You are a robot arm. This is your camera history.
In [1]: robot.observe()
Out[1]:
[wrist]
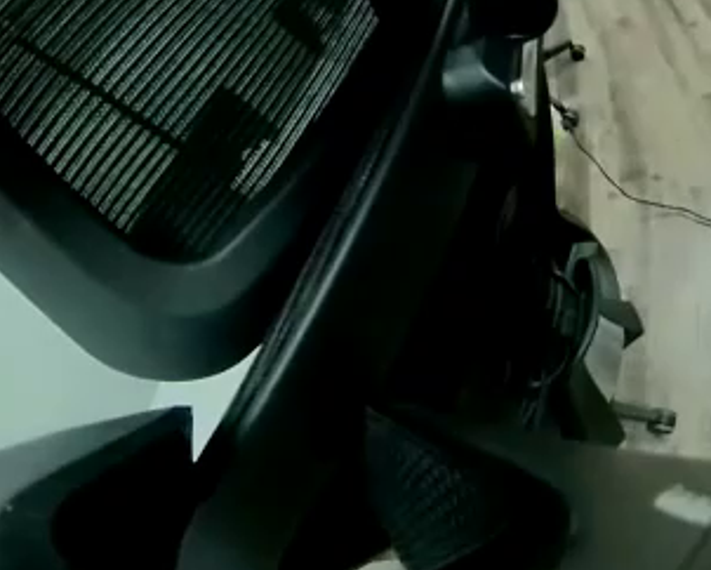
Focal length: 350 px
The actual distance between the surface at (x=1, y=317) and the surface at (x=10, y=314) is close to 3.6 centimetres.
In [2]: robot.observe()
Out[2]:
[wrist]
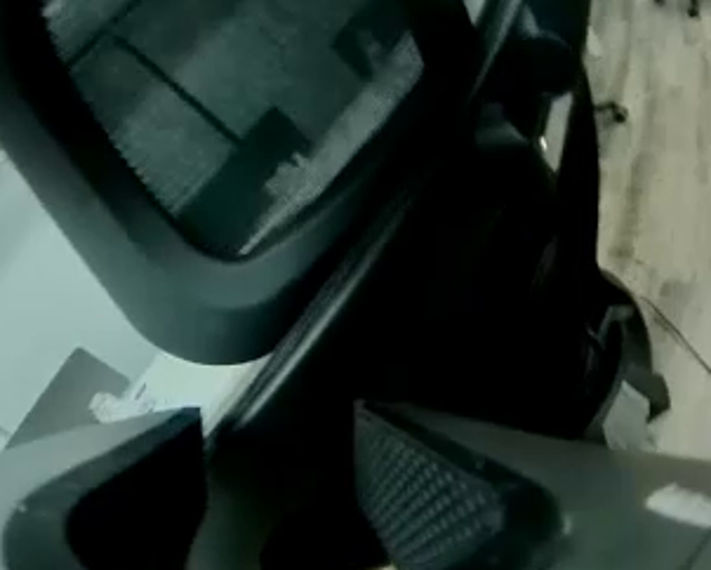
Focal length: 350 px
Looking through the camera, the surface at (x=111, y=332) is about 155.2 centimetres away.
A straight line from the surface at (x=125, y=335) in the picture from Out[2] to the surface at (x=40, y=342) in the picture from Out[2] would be 45.2 centimetres long.
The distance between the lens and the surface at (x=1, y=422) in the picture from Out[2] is 128.2 centimetres.
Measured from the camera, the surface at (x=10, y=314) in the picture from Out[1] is 90.2 centimetres away.
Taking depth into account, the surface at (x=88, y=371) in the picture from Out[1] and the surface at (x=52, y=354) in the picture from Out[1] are 15.1 centimetres apart.
